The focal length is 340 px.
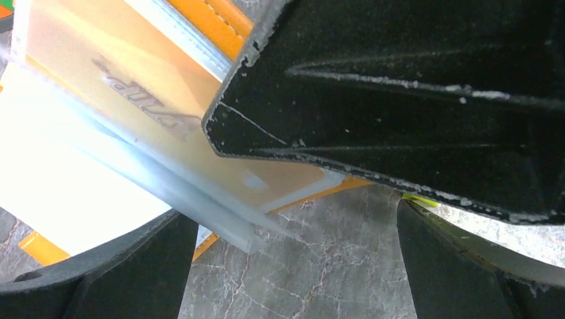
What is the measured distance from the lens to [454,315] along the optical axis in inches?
3.55

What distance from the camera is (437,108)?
0.062 meters

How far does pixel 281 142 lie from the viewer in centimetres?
8.4

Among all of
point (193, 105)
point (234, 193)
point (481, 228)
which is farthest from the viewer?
point (481, 228)

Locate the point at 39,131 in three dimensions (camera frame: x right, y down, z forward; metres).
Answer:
(-0.082, -0.009, 0.120)

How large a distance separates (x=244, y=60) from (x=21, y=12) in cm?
6.5

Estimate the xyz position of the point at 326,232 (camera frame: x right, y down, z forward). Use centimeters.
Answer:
(2.1, 3.5, 16.0)

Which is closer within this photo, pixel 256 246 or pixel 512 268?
pixel 512 268

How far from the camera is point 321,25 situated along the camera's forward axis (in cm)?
6.0

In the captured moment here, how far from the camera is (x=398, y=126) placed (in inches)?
2.69

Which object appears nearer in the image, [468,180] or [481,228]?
[468,180]

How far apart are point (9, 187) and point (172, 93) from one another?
0.088m

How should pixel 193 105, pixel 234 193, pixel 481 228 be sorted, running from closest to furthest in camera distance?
pixel 193 105 < pixel 234 193 < pixel 481 228

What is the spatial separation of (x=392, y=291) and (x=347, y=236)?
3.2 cm

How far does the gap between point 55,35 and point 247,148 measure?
0.059m

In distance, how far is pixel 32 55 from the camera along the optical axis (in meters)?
0.102

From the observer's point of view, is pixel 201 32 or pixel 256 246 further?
pixel 256 246

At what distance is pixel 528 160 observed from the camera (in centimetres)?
5.8

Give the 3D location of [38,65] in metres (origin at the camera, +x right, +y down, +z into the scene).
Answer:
(-0.072, -0.028, 0.104)

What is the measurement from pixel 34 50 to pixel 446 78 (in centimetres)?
10.9

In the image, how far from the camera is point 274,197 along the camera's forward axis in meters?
0.115

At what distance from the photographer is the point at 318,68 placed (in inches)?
2.58

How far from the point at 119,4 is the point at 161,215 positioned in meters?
0.071
